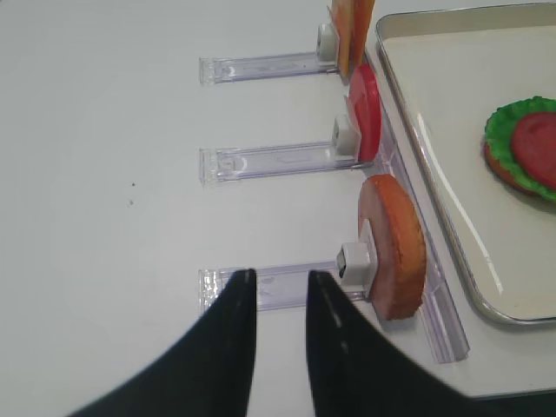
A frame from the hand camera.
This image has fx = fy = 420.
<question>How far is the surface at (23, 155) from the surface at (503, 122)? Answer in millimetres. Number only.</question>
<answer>436</answer>
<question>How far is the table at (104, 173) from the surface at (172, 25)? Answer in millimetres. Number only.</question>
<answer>203</answer>
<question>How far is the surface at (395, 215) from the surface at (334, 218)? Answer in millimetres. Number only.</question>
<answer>116</answer>
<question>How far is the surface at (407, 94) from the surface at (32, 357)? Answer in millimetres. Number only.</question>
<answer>391</answer>
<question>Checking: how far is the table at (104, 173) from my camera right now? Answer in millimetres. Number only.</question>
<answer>388</answer>
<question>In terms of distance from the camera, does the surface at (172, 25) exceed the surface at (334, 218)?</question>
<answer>yes</answer>
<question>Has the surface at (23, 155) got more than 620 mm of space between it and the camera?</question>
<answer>no</answer>
